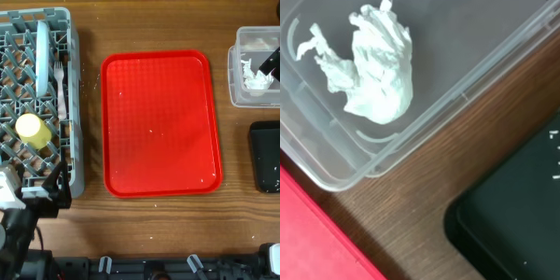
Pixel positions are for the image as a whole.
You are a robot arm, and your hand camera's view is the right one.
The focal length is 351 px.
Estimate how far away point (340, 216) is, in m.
0.345
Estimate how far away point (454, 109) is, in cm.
30.8
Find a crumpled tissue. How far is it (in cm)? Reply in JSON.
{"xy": [366, 58], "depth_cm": 28.6}
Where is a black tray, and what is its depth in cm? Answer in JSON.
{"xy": [539, 231], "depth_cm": 30.7}
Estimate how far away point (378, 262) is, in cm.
34.2
